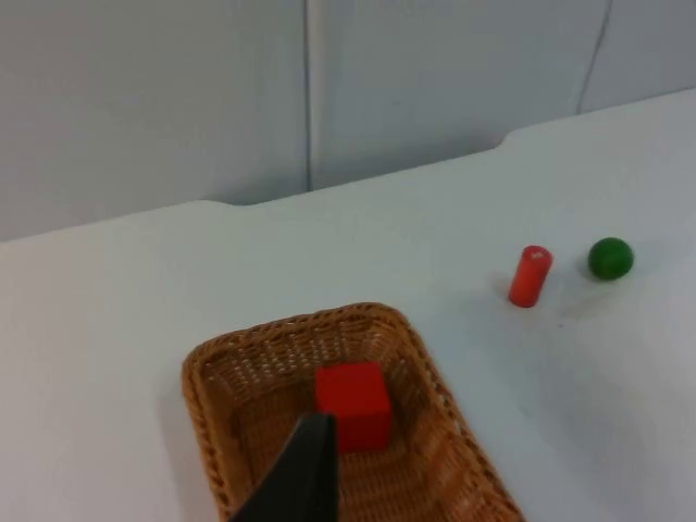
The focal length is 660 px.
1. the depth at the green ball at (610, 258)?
67.5 centimetres.
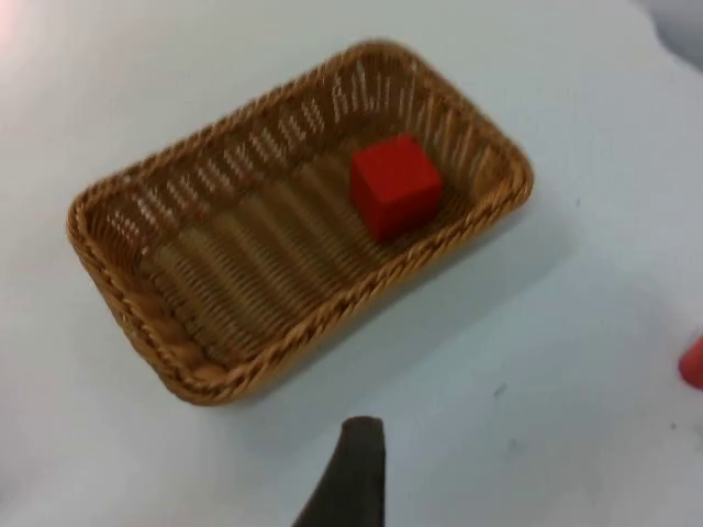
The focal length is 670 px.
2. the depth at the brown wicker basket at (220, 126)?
50.0 centimetres.
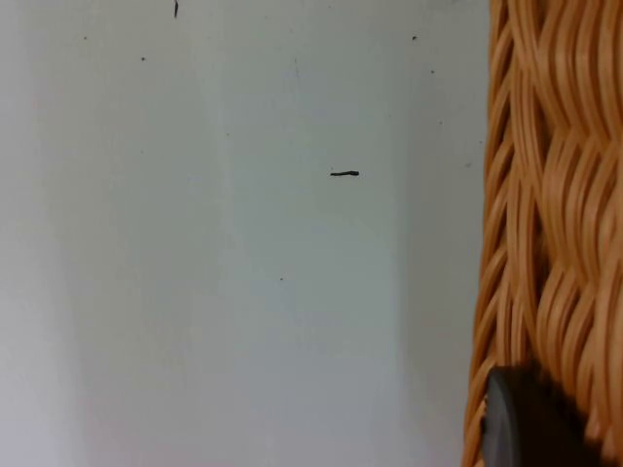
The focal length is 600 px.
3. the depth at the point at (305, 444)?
28.1 centimetres.
